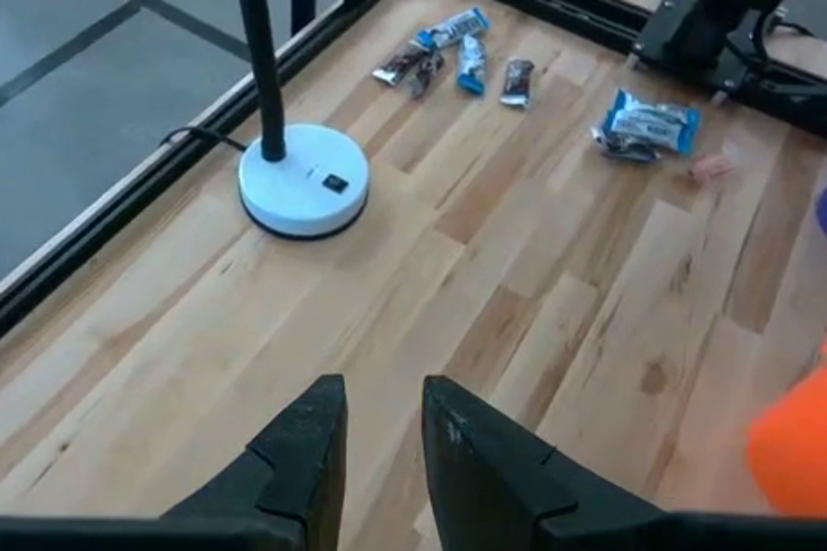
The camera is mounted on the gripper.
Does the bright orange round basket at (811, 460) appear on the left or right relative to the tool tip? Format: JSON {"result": "right"}
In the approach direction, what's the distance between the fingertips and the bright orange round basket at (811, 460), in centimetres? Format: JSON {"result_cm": 23.8}
